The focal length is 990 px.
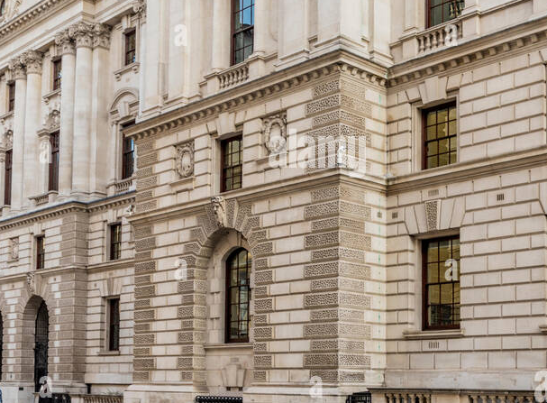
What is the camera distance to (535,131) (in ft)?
78.8

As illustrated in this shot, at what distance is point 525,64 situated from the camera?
24.4 meters

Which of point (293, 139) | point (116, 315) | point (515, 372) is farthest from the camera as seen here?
point (116, 315)

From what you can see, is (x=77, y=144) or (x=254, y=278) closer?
(x=254, y=278)

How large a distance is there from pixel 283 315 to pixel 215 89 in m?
8.08

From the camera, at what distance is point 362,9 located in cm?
2788

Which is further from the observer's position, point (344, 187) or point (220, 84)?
point (220, 84)

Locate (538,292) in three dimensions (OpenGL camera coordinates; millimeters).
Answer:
(6317, -2170, -23381)

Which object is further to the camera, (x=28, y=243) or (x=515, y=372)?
(x=28, y=243)

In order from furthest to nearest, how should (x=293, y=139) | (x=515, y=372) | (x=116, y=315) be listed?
(x=116, y=315) > (x=293, y=139) > (x=515, y=372)

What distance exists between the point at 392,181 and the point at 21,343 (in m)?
27.5

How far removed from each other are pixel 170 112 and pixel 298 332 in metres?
9.37

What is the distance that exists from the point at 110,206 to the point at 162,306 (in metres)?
13.8

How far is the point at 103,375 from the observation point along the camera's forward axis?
4452cm

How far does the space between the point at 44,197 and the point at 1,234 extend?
15.0 feet

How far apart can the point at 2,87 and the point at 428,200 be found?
114 feet

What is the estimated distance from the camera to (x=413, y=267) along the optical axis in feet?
88.2

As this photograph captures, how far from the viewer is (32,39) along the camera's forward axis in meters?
51.9

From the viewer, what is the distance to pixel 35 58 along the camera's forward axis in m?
51.3

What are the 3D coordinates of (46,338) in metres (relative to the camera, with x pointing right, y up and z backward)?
(-11.07, -6.69, -48.99)

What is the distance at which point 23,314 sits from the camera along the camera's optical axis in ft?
161

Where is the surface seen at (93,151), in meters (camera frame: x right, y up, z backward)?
(-8.43, 2.33, -46.88)

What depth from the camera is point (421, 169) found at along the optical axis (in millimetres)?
27123
